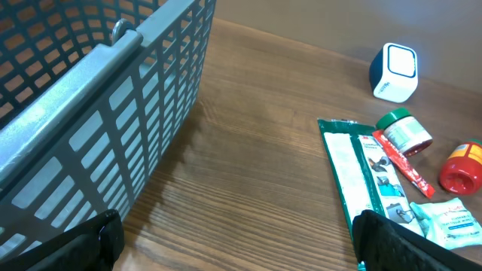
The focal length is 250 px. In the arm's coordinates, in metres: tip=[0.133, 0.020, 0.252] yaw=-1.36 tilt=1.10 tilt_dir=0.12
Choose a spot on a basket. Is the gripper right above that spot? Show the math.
Basket: pixel (102, 56)
Spot straight below the gripper: below the image
Offset right in the image: about -0.074 m
Offset up in the image: about 0.078 m
Image right, in the arm's axes = (cos(yaw), sin(yaw)) = (cos(-1.36), sin(-1.36)) = (0.209, -0.978)
Image up, in the arm's axes = (-sin(yaw), cos(yaw)) = (0.978, 0.209)
Move = offset right * image right + offset up * image up = -0.074 * (0.209, -0.978) + 0.078 * (0.978, 0.209) = (0.061, 0.089) m
Target = tip + move = (0.133, 0.020) + (0.061, 0.089) = (0.194, 0.109) m
Distance to move = sqrt(0.061^2 + 0.089^2) = 0.108 m
Lined up (within 0.02 m)? 0.108 >= 0.02, so no
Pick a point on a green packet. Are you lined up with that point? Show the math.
Green packet: pixel (370, 190)
Spot straight below the gripper: below the image
Offset right in the image: about 0.273 m
Offset up in the image: about 0.146 m
Image right, in the arm's axes = (cos(yaw), sin(yaw)) = (cos(-1.36), sin(-1.36)) = (0.209, -0.978)
Image up, in the arm's axes = (-sin(yaw), cos(yaw)) = (0.978, 0.209)
Move = offset right * image right + offset up * image up = 0.273 * (0.209, -0.978) + 0.146 * (0.978, 0.209) = (0.200, -0.236) m
Target = tip + move = (0.133, 0.020) + (0.200, -0.236) = (0.333, -0.216) m
Distance to move = sqrt(0.200^2 + (-0.236)^2) = 0.309 m
Lined up (within 0.02 m)? 0.309 >= 0.02, so no
